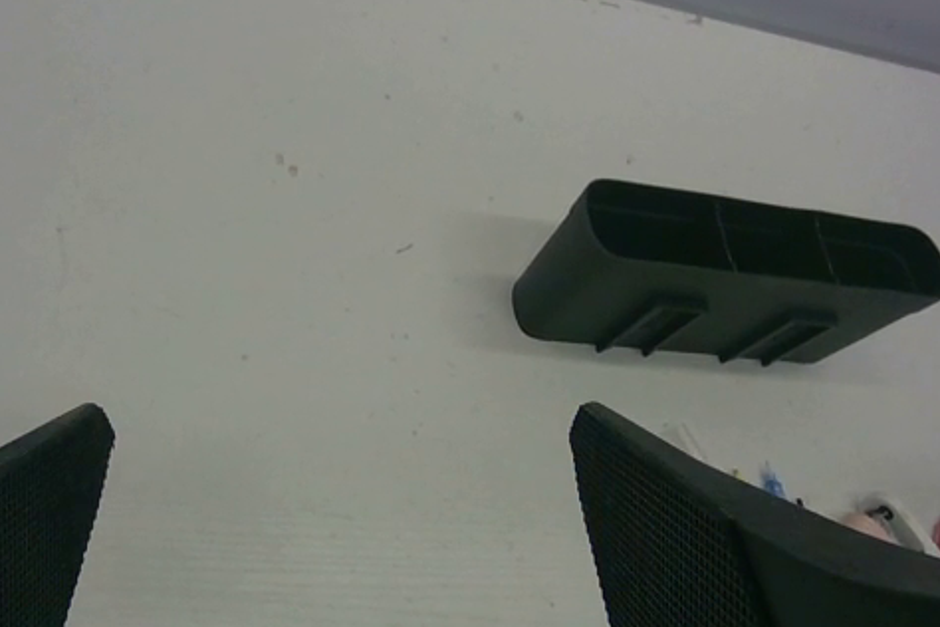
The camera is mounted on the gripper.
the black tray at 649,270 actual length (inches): 9
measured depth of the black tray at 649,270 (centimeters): 40
